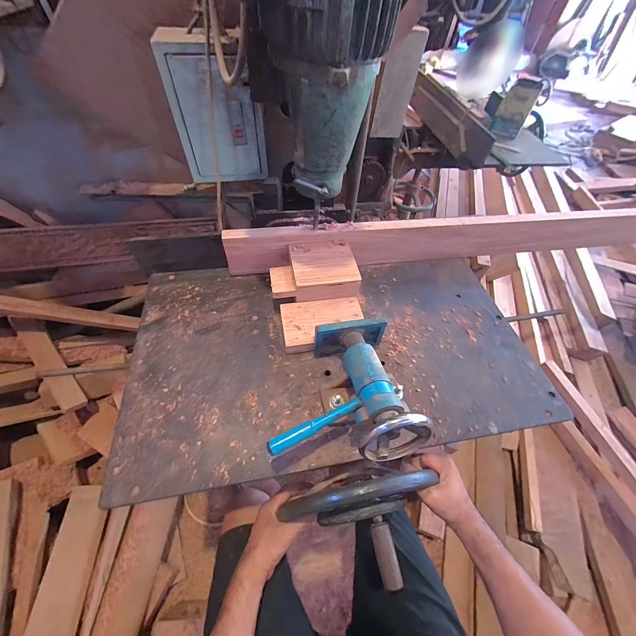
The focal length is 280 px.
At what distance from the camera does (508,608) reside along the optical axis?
354 millimetres

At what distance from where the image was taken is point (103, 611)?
66.3cm

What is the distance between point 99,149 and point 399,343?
1.08m

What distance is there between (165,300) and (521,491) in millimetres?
1179

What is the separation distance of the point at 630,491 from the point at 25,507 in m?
1.74

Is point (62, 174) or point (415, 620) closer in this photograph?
point (415, 620)

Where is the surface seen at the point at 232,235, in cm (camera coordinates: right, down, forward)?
(-17.2, -16.6, 56.8)

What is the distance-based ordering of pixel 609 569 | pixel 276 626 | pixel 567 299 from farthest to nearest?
pixel 567 299 → pixel 609 569 → pixel 276 626

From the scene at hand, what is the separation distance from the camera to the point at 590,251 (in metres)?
1.58

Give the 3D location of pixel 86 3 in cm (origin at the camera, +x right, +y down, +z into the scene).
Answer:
(-43.5, -59.3, 53.2)

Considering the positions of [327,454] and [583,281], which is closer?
[327,454]

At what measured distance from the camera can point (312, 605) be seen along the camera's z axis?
0.81m

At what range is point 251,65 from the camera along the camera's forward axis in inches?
17.44

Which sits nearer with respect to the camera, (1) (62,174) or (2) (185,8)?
(2) (185,8)

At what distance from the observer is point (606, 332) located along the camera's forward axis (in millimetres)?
1255

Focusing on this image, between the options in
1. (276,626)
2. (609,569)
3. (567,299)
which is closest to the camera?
(276,626)

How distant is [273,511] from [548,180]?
2.55 m

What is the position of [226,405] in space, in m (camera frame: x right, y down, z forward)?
(-0.151, 0.144, 0.467)

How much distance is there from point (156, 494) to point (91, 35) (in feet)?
2.85

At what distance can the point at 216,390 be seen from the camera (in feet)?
1.58

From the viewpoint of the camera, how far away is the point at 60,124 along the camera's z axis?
818mm

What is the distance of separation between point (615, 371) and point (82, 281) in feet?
6.86

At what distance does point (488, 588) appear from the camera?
381mm
